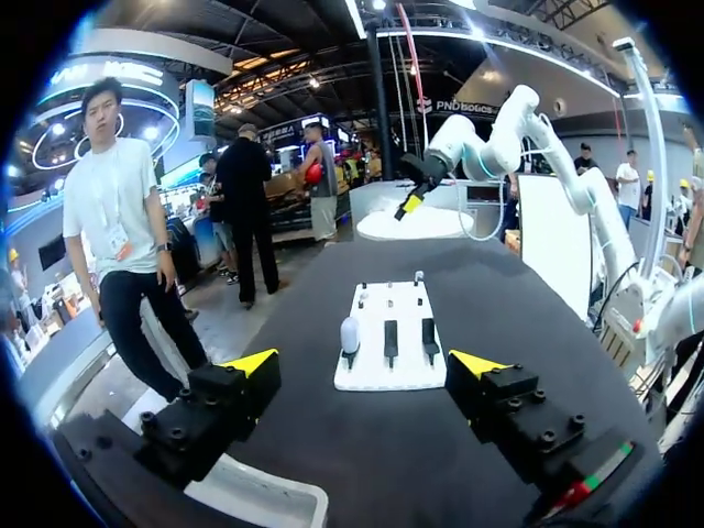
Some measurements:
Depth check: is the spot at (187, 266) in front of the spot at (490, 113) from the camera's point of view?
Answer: Yes.
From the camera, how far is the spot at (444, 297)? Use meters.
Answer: 0.47 m.
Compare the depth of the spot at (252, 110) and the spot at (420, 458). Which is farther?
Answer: The spot at (252, 110).
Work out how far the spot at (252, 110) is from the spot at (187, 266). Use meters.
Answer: 4.83 m.
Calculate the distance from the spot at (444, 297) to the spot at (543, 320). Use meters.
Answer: 0.22 m.
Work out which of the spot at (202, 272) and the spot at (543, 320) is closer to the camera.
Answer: The spot at (543, 320).
